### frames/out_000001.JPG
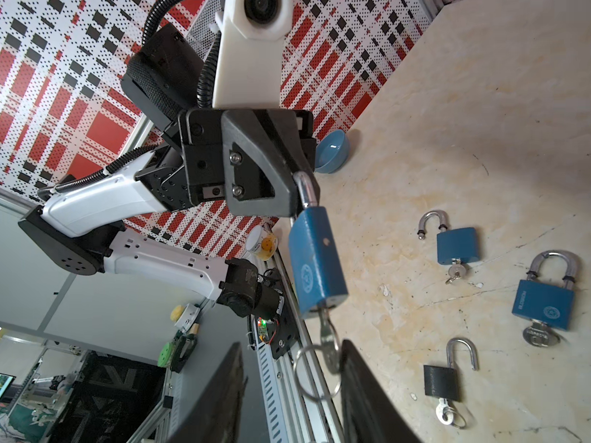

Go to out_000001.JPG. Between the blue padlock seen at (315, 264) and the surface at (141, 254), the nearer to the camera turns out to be the blue padlock seen at (315, 264).
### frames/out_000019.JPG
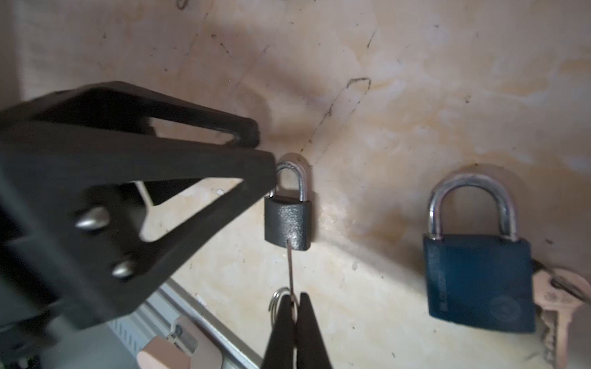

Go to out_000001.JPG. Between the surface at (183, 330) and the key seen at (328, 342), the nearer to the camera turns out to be the key seen at (328, 342).
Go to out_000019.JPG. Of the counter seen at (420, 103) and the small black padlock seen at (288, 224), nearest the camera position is the counter.
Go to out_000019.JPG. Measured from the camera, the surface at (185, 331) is 21.1 cm away.
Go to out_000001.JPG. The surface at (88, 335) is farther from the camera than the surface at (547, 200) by 55.8 cm.
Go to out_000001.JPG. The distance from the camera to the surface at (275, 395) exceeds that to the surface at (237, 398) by 36.0 cm.
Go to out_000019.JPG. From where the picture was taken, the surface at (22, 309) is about 6.5 cm away.
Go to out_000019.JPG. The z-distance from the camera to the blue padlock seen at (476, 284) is 9.7 cm.
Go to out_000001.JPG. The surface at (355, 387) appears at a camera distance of 7.2 cm.
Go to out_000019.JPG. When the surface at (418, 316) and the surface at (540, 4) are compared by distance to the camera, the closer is the surface at (540, 4).
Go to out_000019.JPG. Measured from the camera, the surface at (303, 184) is 13.9 cm away.
